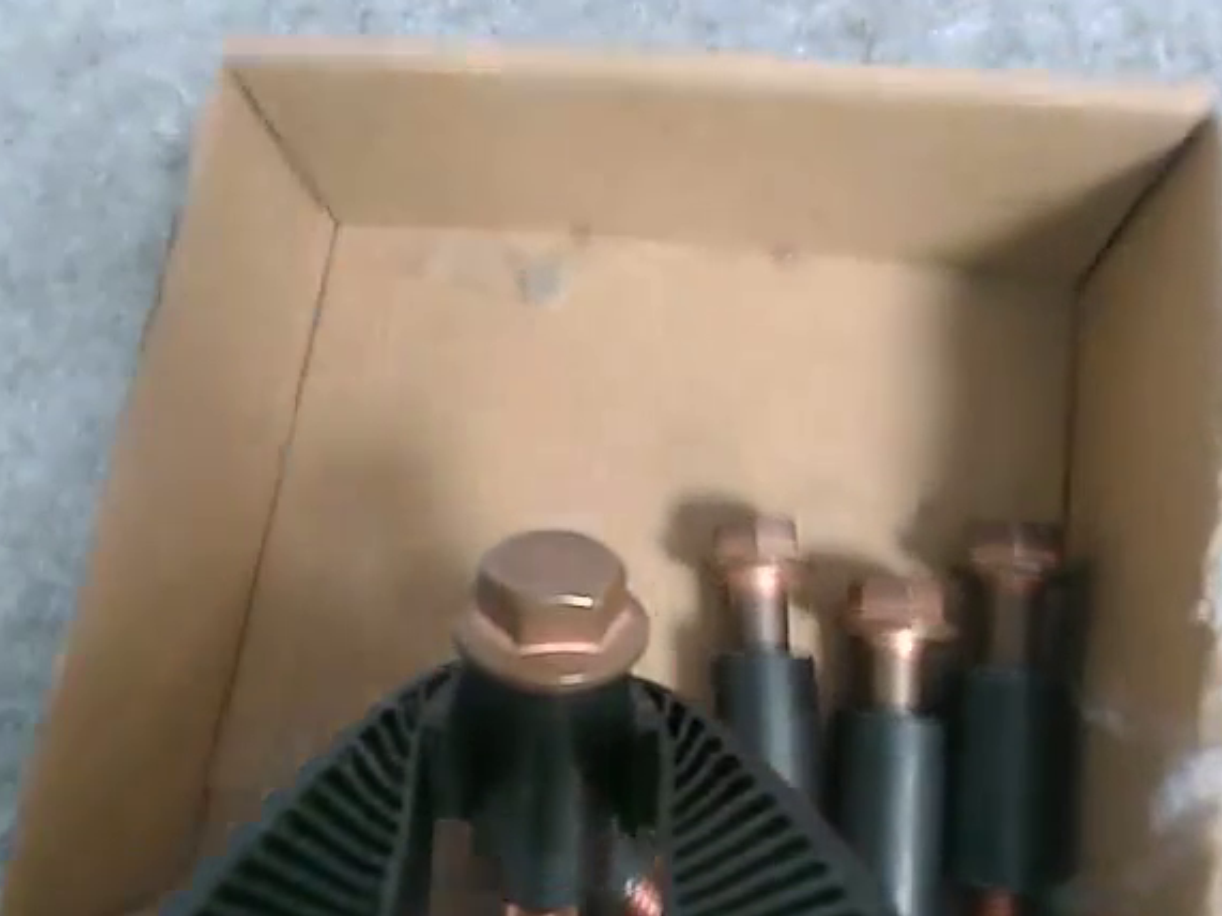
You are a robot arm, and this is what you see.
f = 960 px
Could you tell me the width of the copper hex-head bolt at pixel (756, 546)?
~13 mm.
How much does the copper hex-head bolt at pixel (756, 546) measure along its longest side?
~24 mm.
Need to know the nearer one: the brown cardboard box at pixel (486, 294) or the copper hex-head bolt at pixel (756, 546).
The copper hex-head bolt.
